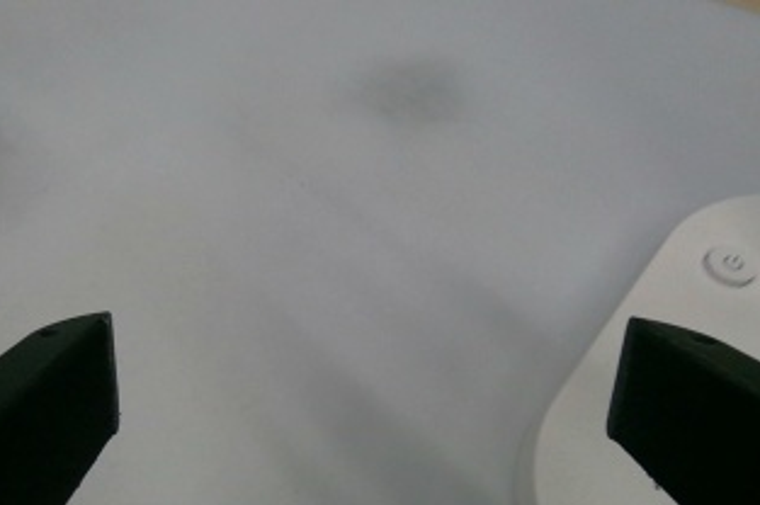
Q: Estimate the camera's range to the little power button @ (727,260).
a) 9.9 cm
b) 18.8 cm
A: b
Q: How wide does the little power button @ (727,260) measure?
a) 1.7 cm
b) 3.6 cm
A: a
